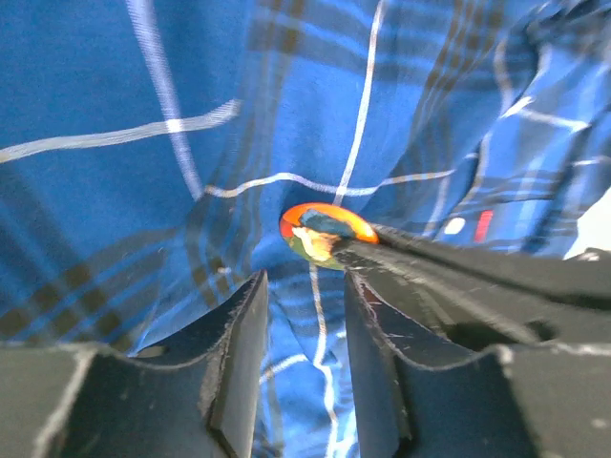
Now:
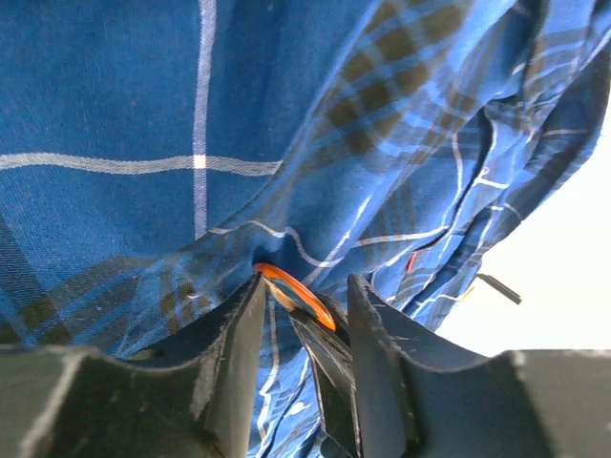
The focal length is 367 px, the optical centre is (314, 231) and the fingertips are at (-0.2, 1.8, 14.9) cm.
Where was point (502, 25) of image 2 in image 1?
out of view
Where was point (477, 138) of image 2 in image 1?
[526, 66]
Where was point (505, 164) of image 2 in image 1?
[571, 96]
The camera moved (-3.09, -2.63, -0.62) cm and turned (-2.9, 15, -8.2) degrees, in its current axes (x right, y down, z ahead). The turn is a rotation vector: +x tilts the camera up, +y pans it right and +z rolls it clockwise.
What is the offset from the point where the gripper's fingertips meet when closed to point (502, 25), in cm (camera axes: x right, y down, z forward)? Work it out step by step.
Same point in image 1: out of view, so can't triangulate
Depth ≈ 16.3 cm
Right of the camera = (x − centre x) × depth ÷ focal length = (502 − 314) × 16.3 ÷ 367 = 8.3 cm
Down from the camera = (y − centre y) × depth ÷ focal length = (25 − 231) × 16.3 ÷ 367 = -9.1 cm
Offset = (right, down, depth) − fingertips = (8.3, -9.1, 16.3) − (-0.2, 1.8, 14.9) = (8.5, -10.9, 1.4) cm
Between the fingers? no
